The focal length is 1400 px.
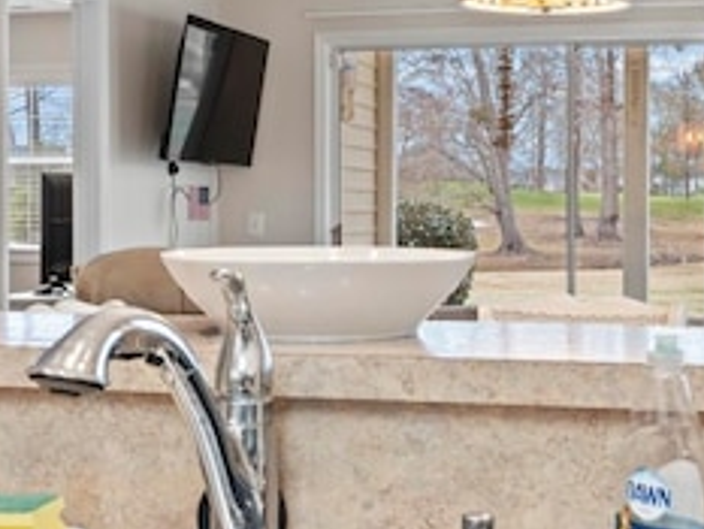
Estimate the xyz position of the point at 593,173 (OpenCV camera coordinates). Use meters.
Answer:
(1.31, -0.49, 7.56)

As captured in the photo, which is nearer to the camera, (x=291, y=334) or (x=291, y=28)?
(x=291, y=334)

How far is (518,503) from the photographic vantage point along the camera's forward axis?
3.81ft

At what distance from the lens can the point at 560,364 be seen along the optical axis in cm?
113

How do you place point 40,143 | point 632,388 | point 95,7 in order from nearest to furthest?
point 632,388 → point 95,7 → point 40,143

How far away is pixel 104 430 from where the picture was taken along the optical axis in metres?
1.26

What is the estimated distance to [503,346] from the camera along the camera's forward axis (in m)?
1.24

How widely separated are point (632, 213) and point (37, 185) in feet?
10.1

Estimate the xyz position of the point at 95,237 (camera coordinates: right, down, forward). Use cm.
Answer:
(-106, -12, 585)

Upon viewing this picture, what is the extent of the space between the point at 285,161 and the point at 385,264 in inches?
232

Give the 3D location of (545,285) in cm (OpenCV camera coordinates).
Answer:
(107, 11, 773)

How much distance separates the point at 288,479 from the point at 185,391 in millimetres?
164

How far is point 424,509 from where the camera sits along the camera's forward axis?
1.18 m

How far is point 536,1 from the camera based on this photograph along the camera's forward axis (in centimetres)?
306

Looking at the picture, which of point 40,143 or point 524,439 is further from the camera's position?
point 40,143

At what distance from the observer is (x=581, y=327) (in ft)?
4.68

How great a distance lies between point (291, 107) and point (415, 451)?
19.6 ft

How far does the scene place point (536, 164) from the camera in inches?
305

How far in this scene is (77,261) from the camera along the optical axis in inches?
232

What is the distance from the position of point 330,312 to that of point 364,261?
0.18 feet

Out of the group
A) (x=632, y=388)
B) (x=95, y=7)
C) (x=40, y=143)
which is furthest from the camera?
(x=40, y=143)

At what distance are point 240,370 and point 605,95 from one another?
6563 millimetres

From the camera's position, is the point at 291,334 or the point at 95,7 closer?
the point at 291,334
